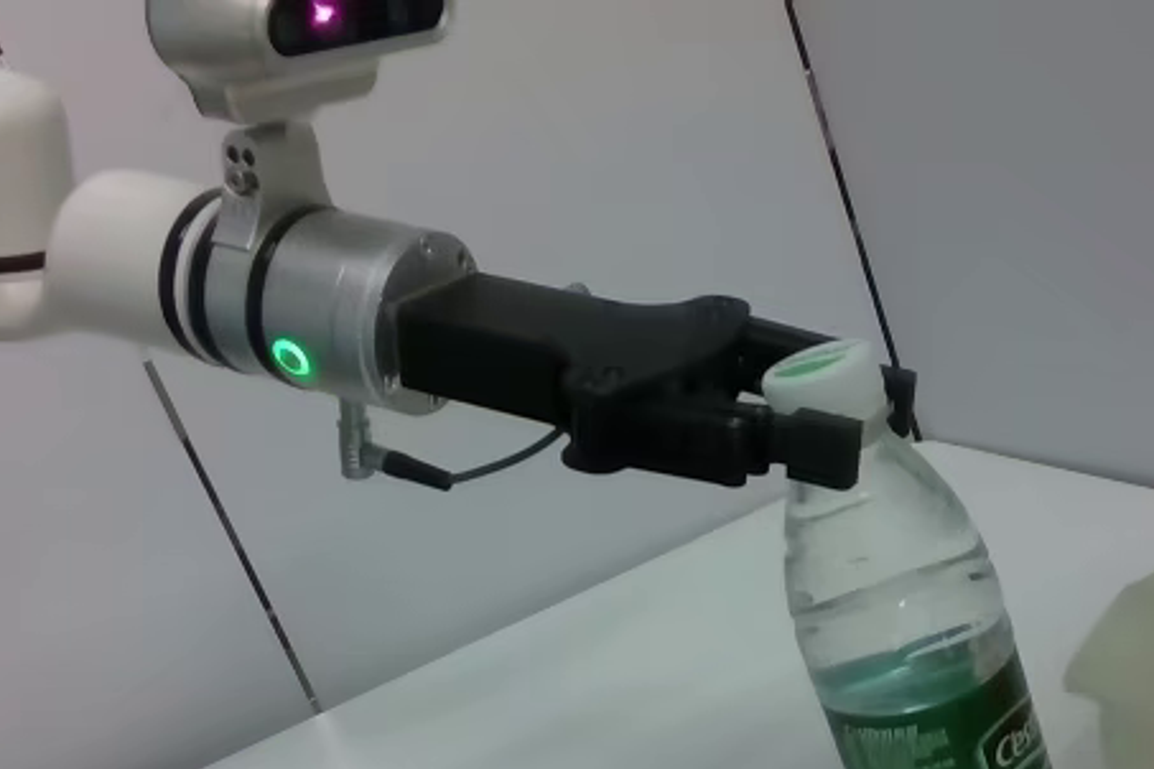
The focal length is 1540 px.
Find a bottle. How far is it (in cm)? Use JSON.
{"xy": [903, 622], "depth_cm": 42.3}
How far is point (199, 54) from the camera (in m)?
0.418
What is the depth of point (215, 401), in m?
0.826
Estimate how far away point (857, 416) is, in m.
0.409
